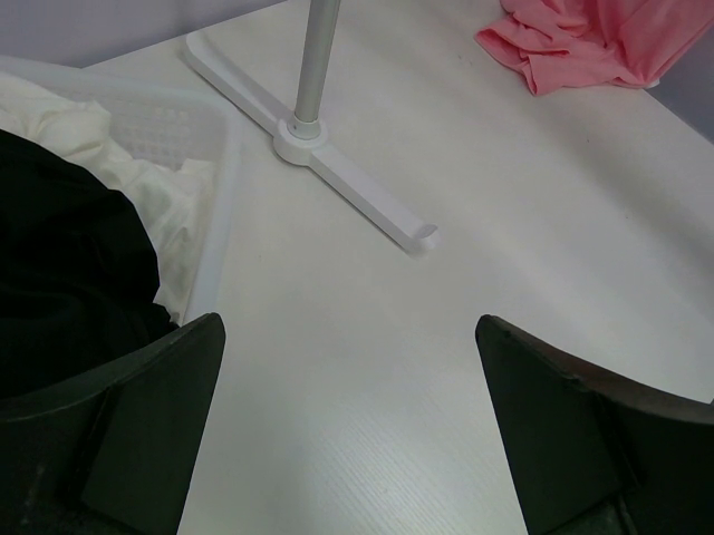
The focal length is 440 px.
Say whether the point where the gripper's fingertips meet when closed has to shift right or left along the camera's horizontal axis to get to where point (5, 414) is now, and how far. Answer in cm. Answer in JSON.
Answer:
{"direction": "left", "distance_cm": 5.3}

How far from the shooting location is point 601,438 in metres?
0.08

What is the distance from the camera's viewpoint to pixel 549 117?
58.5 centimetres

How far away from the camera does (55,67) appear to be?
1.117 feet

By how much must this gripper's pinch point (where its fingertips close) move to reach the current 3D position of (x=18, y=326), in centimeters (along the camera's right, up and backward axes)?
(-16.3, -0.7, -6.0)

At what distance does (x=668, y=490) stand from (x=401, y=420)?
12.78 inches

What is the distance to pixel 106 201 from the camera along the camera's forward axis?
11.05 inches

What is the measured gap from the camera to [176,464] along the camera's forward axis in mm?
110

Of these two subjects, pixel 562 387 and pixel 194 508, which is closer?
pixel 562 387

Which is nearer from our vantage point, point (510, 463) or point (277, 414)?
point (510, 463)

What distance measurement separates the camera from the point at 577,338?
439 mm

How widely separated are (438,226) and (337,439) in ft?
0.79

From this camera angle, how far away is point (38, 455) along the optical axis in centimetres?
6.2

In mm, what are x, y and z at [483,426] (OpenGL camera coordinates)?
(110, -137, -382)

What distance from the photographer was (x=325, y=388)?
1.221 feet

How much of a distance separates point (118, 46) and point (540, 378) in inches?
22.80

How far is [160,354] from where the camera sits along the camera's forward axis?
0.340 feet

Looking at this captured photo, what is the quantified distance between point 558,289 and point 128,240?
407 millimetres

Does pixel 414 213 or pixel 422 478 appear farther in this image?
pixel 414 213

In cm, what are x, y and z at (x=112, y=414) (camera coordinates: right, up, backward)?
(-4.6, -2.7, -8.0)

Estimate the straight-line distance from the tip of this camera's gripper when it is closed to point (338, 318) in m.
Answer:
0.26

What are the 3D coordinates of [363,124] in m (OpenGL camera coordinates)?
(0.005, 0.176, -0.517)

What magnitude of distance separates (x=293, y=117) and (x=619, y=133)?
0.46 metres

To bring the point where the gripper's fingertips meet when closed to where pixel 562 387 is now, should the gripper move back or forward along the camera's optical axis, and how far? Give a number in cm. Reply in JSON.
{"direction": "back", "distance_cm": 5.9}

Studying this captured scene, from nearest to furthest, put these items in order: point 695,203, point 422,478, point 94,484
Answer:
point 94,484 < point 422,478 < point 695,203

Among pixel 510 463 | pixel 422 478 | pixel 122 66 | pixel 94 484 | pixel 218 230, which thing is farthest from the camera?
pixel 122 66

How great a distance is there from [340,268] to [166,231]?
0.16 metres
